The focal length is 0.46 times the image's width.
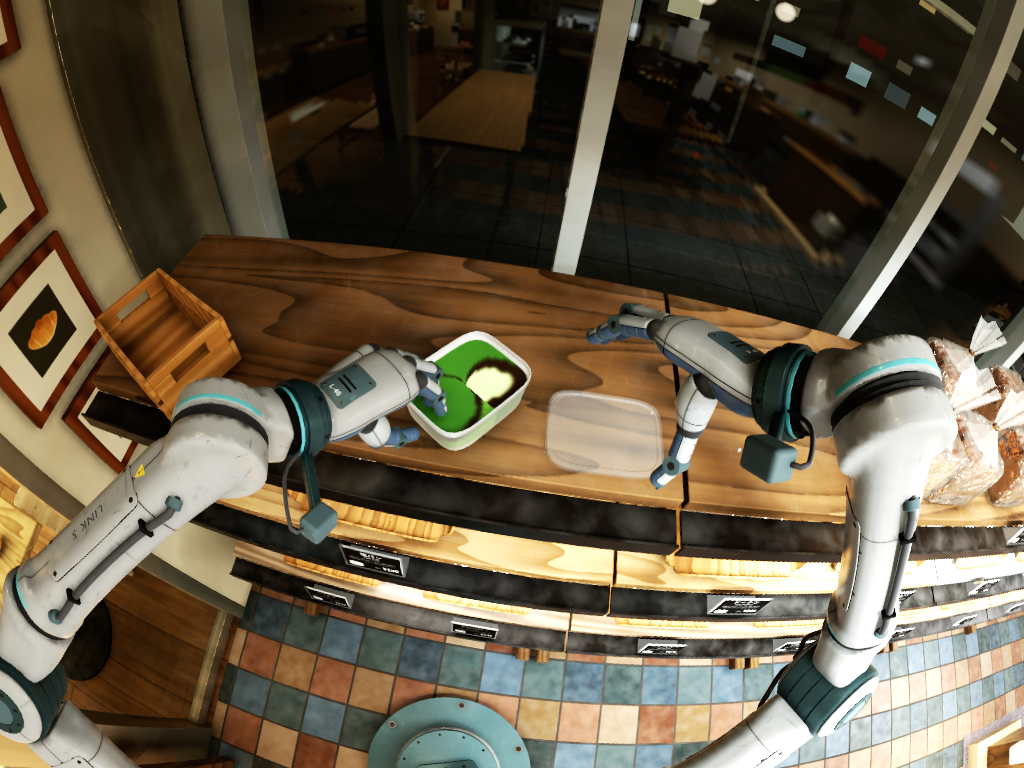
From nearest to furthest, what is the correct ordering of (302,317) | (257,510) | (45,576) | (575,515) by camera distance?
(45,576)
(575,515)
(302,317)
(257,510)

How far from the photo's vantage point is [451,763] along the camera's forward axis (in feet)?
3.586

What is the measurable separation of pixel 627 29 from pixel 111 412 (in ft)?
3.419

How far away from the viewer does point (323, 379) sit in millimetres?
376

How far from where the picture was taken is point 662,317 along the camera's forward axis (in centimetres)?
35.4

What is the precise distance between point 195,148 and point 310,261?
1.988 ft

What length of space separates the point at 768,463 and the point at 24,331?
1.019 m

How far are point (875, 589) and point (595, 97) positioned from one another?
0.875 m

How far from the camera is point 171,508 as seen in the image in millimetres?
249

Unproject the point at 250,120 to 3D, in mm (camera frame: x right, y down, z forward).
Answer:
(-634, -639, 888)

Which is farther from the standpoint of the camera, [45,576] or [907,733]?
[907,733]

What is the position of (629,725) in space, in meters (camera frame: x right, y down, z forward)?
(0.417, 1.211, 1.319)

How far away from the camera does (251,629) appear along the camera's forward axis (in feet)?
4.552

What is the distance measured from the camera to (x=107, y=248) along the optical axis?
682 mm

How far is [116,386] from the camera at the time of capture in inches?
19.75

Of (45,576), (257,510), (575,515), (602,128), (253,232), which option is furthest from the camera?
(253,232)

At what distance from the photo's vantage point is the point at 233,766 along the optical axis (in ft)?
3.436

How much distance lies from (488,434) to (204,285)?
53.2 cm

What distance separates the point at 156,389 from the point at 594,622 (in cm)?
97.4

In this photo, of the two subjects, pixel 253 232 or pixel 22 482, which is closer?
pixel 22 482

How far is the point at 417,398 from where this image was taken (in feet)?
1.648

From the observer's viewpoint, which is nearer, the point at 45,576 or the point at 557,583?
the point at 45,576

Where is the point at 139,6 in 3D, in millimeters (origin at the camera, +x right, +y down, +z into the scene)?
(-741, -751, 496)
